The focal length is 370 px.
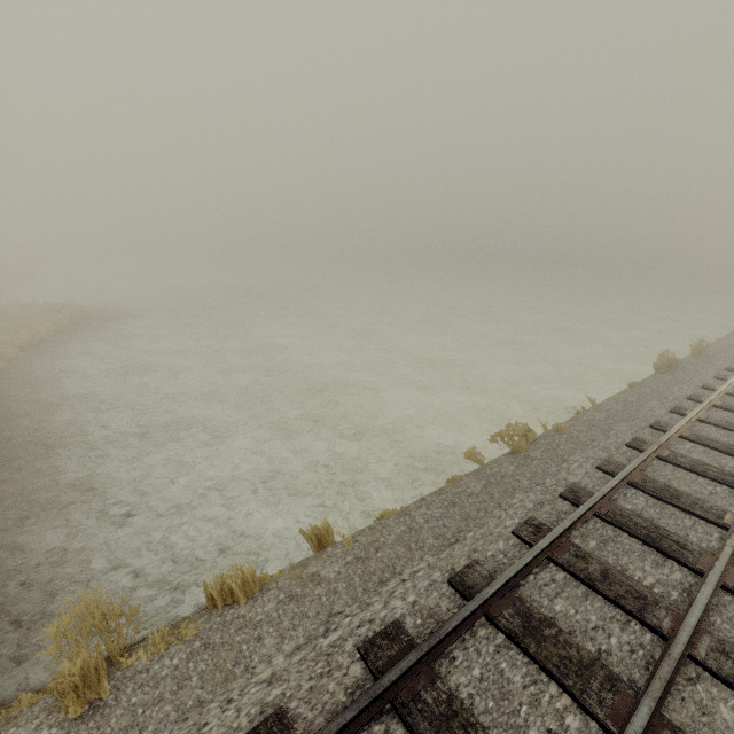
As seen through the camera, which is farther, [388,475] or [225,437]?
[225,437]

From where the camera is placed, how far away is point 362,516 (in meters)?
7.13

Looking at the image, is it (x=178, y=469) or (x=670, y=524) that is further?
(x=178, y=469)

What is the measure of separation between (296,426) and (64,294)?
27200mm

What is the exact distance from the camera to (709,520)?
579 cm

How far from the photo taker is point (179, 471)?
26.4ft

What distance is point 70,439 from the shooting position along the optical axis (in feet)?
29.3

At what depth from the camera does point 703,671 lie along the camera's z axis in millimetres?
3807

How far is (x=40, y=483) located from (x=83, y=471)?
0.69 metres

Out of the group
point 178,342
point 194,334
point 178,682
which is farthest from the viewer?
point 194,334

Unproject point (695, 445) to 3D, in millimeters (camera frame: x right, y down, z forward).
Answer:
(7145, 1708, 7980)

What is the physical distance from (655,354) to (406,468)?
1698 centimetres

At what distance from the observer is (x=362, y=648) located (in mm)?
3871

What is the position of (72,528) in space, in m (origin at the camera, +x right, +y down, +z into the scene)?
(-5.12, 2.80, 6.38)

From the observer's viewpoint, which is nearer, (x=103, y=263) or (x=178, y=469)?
(x=178, y=469)

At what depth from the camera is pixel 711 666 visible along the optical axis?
3.79 metres

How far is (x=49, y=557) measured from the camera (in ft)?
19.0

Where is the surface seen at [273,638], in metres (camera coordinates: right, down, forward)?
(-1.05, 3.06, 4.14)

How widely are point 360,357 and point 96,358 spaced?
34.4ft

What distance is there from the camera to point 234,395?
39.1ft

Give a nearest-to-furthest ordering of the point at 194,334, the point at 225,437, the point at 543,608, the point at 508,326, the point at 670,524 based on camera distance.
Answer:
the point at 543,608
the point at 670,524
the point at 225,437
the point at 194,334
the point at 508,326
